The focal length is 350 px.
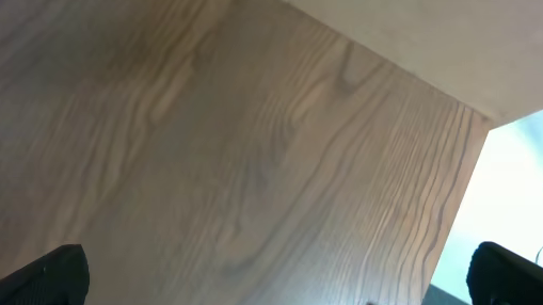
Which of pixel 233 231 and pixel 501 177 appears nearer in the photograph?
pixel 233 231

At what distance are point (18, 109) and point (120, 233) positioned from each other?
22.4cm

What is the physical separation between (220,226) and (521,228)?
1100 mm

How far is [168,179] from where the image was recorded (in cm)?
48.2

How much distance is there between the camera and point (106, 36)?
20.39 inches

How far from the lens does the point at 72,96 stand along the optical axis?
0.494 m

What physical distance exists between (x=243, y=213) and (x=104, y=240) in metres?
0.184

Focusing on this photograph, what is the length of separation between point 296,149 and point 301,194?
0.066 meters

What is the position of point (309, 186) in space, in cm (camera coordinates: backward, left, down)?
(-50.0, -5.6, 4.8)

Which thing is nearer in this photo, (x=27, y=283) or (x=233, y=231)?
(x=27, y=283)

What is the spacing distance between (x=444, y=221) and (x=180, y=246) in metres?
0.382

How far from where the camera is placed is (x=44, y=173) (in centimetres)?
46.9

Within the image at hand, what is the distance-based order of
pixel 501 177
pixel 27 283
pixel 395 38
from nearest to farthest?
pixel 27 283 → pixel 395 38 → pixel 501 177

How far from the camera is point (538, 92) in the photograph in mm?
444

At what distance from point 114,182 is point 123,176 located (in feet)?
0.045

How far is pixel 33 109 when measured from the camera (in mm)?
485

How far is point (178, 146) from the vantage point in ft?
1.619

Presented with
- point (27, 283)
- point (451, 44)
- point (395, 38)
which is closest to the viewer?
point (27, 283)

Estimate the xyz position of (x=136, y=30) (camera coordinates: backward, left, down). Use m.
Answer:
(-0.524, 0.204, -0.184)

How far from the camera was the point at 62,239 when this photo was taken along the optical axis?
45.4cm

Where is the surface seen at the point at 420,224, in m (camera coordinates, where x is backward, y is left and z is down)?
(-0.503, -0.221, 0.106)

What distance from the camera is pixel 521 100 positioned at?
47.4 centimetres

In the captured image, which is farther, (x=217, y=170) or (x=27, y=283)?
(x=217, y=170)
